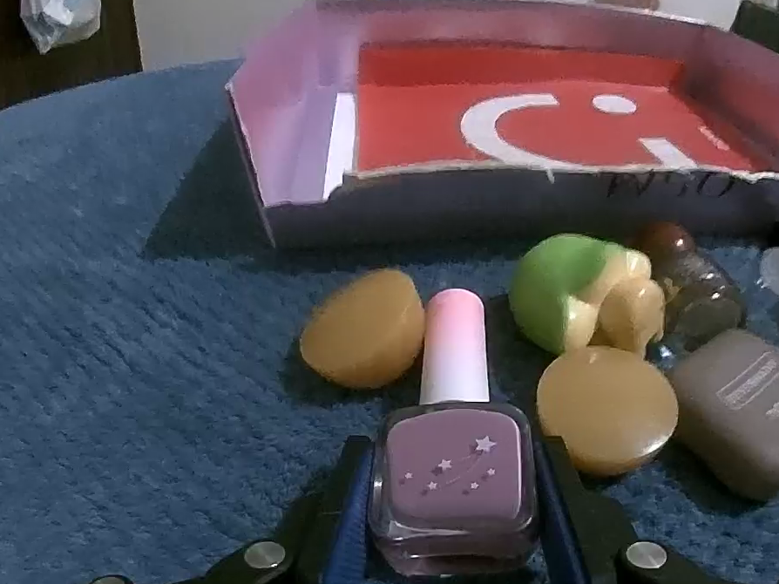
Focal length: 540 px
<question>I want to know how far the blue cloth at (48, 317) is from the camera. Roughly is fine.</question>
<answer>0.17m.</answer>
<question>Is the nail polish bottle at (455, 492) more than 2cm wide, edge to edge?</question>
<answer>Yes.</answer>
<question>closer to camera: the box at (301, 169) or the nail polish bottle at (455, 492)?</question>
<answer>The nail polish bottle is closer to the camera.</answer>
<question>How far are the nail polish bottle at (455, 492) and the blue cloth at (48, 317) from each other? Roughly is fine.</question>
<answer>0.18m or so.</answer>
